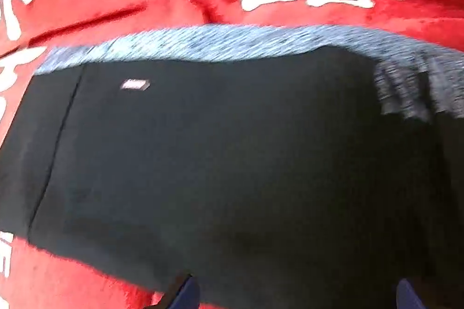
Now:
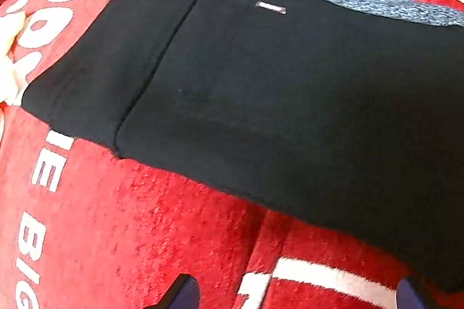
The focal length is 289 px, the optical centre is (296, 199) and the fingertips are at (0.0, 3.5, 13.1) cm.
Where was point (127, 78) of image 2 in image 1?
[32, 181]
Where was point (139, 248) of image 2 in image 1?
out of view
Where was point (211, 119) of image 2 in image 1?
[94, 214]
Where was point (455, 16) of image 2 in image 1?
[326, 35]
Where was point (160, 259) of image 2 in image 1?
out of view
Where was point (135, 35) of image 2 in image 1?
[36, 137]
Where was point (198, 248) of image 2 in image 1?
out of view
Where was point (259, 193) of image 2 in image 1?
[135, 278]
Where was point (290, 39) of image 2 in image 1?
[156, 113]
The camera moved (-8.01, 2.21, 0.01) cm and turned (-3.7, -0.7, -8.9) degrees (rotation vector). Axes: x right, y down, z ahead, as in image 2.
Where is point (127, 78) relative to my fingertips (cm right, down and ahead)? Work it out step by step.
Same point in image 1: (32, 181)
Lens distortion: too large to triangulate
Depth by eye ≈ 13.8 cm
Right of the camera ≈ -10.0 cm
Down from the camera ≈ -7.2 cm
From the fingertips = (right, down, depth) − fingertips = (-10.0, -7.2, 13.8) − (0.0, 3.5, 13.1) = (-10.0, -10.7, 0.7) cm
Would closing now pinch that exact spot? no
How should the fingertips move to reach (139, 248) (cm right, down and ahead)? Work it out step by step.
Same point in image 1: out of view, so can't triangulate
Depth by eye ≈ 15.0 cm
Right of the camera ≈ -9.2 cm
Down from the camera ≈ 2.9 cm
From the fingertips = (right, down, depth) − fingertips = (-9.2, 2.9, 15.0) − (0.0, 3.5, 13.1) = (-9.2, -0.6, 1.9) cm
Would closing now pinch that exact spot? no
